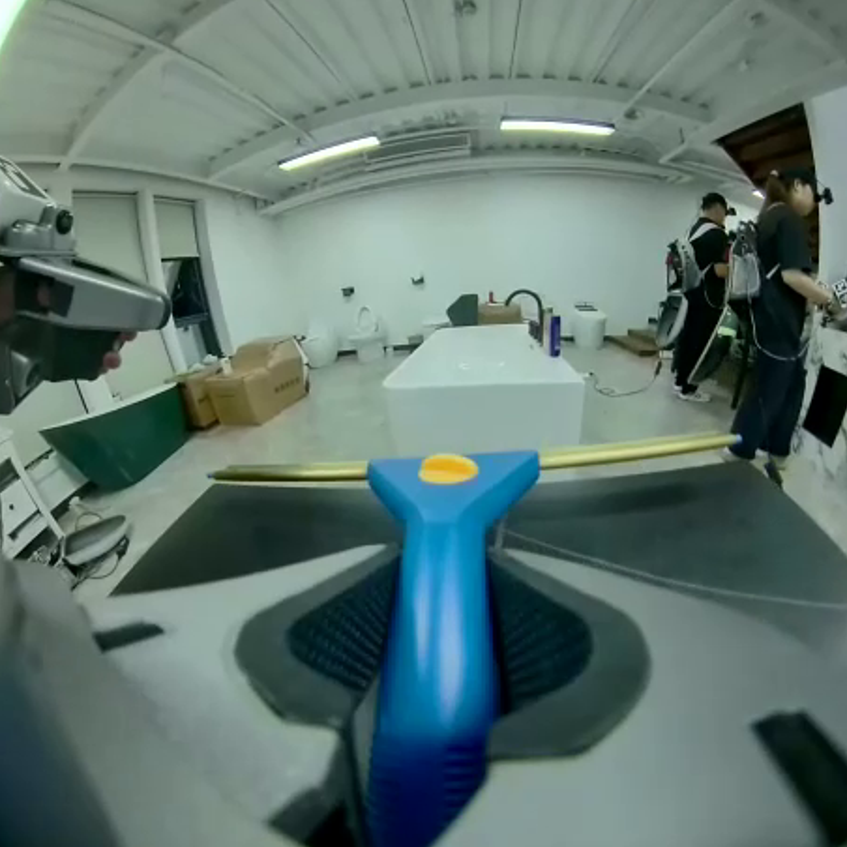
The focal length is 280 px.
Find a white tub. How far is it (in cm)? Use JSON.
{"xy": [476, 388], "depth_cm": 97.6}
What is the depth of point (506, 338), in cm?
176.4
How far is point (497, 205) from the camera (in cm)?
327.0
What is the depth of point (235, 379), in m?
2.045
